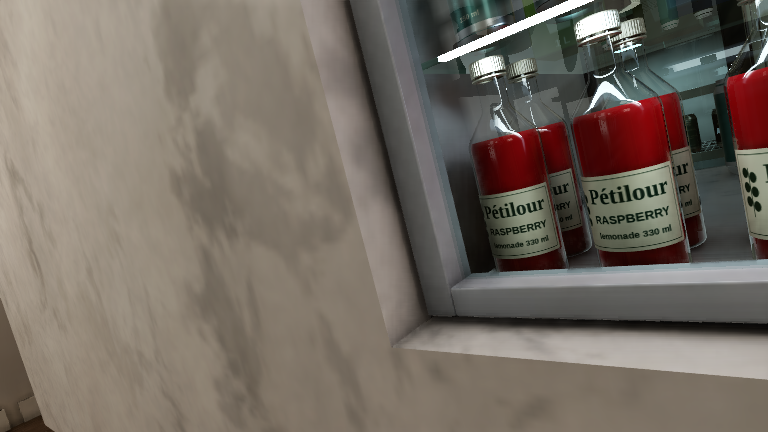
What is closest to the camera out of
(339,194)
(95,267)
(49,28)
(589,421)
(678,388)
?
(678,388)

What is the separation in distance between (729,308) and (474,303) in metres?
0.157

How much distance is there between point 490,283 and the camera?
13.59 inches

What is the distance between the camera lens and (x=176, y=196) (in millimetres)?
503

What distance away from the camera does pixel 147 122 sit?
504 millimetres

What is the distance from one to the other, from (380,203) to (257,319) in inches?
7.74

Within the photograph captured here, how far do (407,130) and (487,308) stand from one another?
0.487ft

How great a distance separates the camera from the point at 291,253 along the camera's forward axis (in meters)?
0.397

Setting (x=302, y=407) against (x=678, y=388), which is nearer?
(x=678, y=388)

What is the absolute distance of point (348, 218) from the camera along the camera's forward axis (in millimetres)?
343

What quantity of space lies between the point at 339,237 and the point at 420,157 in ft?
0.291

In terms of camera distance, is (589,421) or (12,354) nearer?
(589,421)

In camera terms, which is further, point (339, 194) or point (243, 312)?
point (243, 312)

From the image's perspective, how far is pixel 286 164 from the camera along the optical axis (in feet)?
1.224

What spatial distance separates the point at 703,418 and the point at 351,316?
234 millimetres

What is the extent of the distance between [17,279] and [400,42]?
1.208 m

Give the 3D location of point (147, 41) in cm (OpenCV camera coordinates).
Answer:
(-24.2, -17.8, 46.3)

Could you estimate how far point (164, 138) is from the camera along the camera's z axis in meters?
0.489

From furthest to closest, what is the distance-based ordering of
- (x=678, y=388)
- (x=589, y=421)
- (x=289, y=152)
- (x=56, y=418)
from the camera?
(x=56, y=418) > (x=289, y=152) > (x=589, y=421) > (x=678, y=388)

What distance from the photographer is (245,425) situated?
530 millimetres

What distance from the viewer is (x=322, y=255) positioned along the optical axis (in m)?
0.372

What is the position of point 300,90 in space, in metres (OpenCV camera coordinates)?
(-0.063, -0.095, 0.343)

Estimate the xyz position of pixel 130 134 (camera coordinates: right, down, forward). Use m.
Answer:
(-0.301, -0.097, 0.537)
